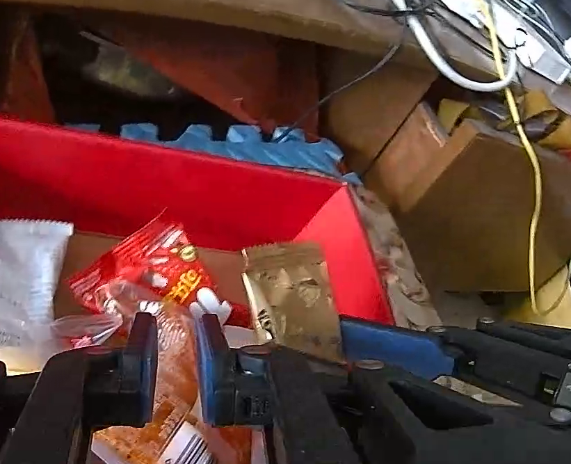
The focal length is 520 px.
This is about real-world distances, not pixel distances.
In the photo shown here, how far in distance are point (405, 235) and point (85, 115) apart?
0.318 meters

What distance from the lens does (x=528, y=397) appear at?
0.174 m

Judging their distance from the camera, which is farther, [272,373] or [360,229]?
[360,229]

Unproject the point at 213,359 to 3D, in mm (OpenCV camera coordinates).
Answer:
(-15, 28, 111)

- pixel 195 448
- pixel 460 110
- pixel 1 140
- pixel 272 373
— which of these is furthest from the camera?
pixel 460 110

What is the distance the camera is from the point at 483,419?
78 millimetres

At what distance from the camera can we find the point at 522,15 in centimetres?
59.9

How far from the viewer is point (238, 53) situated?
41.1 centimetres

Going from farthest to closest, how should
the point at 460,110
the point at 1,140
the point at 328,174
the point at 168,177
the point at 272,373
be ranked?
the point at 460,110 > the point at 328,174 > the point at 168,177 > the point at 1,140 > the point at 272,373

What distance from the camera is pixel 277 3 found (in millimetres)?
300

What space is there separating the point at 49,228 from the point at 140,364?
0.176 metres

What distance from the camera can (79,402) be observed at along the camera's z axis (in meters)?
0.077

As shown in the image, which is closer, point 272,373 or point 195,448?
point 272,373

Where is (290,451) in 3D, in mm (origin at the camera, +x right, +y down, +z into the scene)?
(2, 31, 69)

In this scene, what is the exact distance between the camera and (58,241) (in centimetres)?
24.7

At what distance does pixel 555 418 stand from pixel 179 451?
12.0 centimetres

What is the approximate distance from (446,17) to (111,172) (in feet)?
1.358

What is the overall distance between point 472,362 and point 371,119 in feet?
1.272

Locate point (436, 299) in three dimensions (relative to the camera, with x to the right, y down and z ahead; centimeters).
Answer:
(25.5, 11.2, 84.3)

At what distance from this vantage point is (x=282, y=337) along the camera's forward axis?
192mm

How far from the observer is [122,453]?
5.87 inches

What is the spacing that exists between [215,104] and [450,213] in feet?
0.821

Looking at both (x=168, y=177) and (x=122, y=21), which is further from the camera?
(x=122, y=21)
